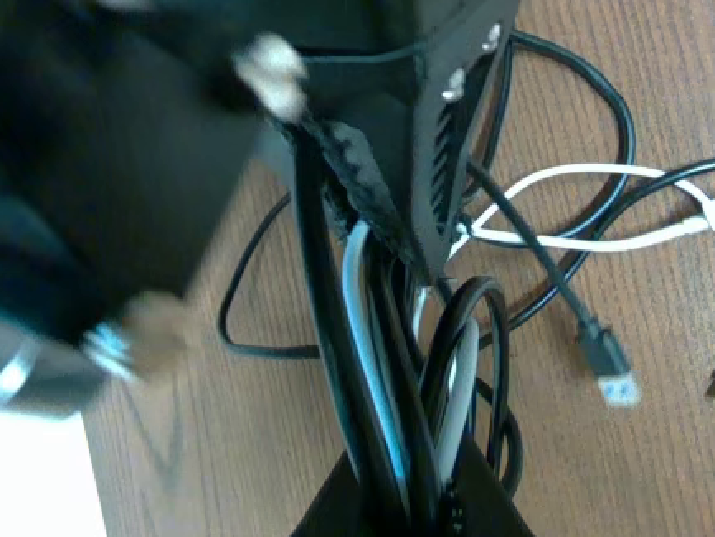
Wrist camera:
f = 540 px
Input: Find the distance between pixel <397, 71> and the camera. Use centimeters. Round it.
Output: 7
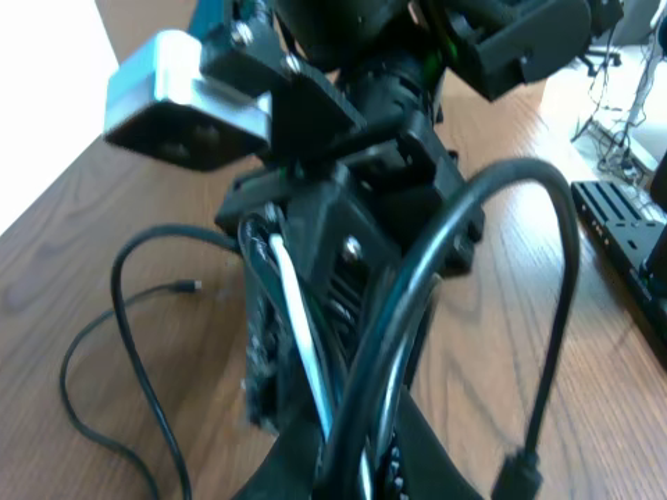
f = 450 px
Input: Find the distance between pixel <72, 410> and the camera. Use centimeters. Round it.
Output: 39
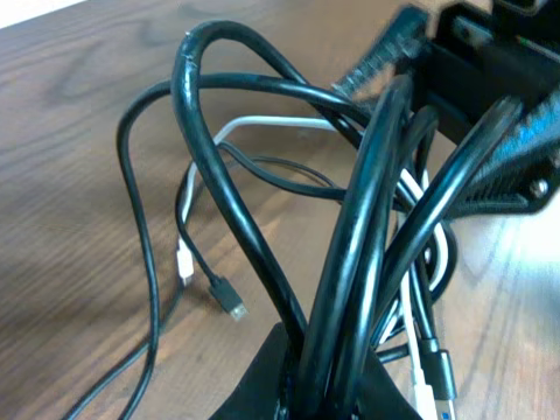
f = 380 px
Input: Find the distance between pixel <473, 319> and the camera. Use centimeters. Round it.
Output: 38
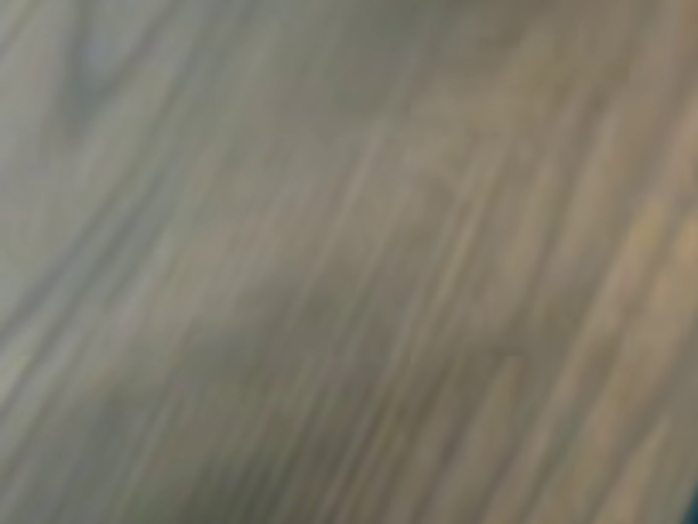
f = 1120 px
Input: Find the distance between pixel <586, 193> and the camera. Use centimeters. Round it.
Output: 34
